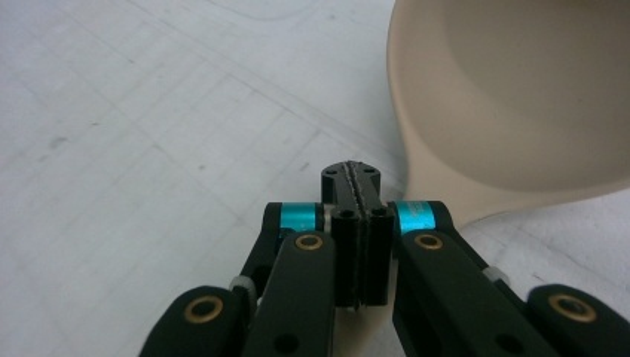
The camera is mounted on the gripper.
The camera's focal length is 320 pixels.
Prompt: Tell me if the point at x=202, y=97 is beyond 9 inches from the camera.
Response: no

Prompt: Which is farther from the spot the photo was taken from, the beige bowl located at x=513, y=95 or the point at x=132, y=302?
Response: the point at x=132, y=302

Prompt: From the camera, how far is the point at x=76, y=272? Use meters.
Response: ~0.125 meters

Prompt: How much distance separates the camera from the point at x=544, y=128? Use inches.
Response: ~3.6 inches

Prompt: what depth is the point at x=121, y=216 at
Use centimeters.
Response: ~13.2 centimeters

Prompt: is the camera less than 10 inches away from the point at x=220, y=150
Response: yes

